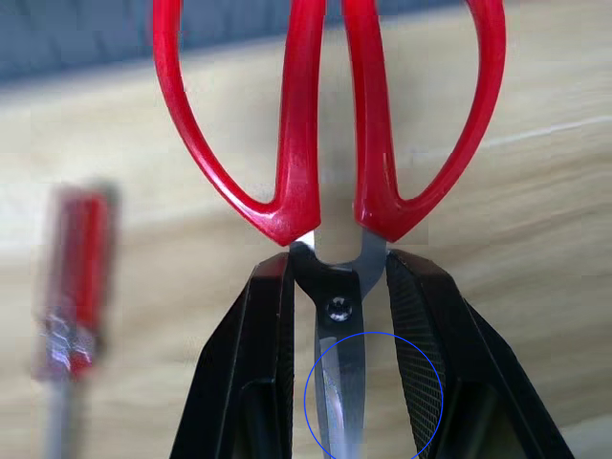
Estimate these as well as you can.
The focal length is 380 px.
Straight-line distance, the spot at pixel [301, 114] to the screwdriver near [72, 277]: 147 mm.
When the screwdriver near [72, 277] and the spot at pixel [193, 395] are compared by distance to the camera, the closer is the spot at pixel [193, 395].
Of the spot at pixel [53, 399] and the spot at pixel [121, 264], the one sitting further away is the spot at pixel [121, 264].
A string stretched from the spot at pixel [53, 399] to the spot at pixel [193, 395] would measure 145 mm.
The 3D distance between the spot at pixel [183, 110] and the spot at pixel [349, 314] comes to 63 mm.
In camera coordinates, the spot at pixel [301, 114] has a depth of 86 mm.
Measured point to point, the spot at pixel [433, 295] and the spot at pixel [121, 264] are 165 mm apart.
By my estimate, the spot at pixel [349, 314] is 94 mm from the camera.
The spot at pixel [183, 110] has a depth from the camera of 88 mm.
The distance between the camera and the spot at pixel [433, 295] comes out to 72 mm.
